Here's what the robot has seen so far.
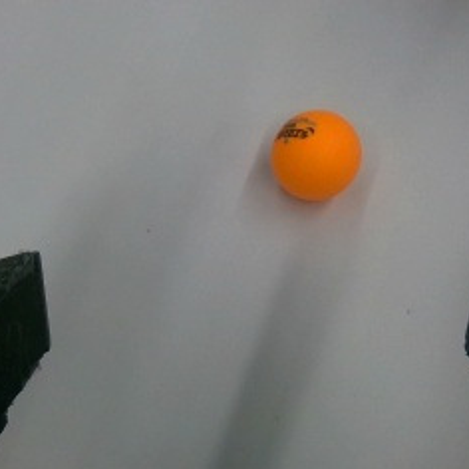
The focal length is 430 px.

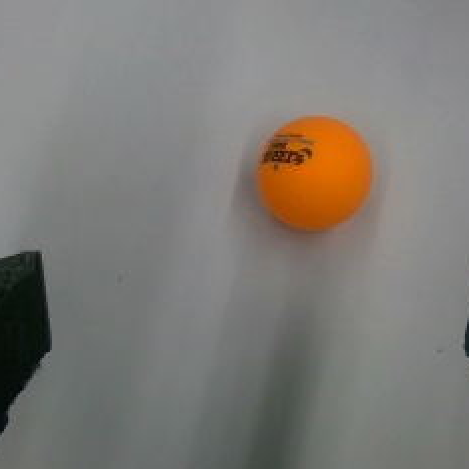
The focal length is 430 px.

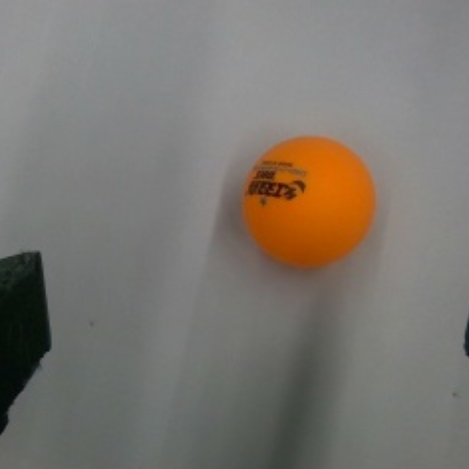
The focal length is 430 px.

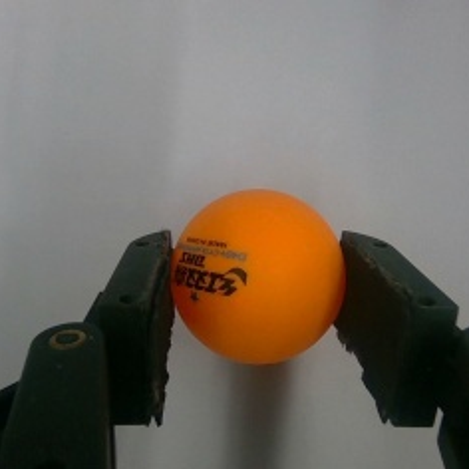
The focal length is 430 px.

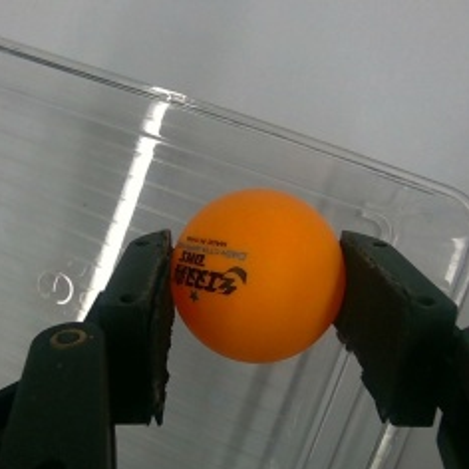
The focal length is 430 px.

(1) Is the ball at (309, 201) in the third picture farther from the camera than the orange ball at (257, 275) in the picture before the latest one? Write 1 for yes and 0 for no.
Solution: 1
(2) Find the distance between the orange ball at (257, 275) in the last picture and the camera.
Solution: 2.9in.
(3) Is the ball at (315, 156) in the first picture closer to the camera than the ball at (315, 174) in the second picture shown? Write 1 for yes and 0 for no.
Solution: 0
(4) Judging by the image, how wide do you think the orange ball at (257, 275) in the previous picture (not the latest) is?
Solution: 1.3in.
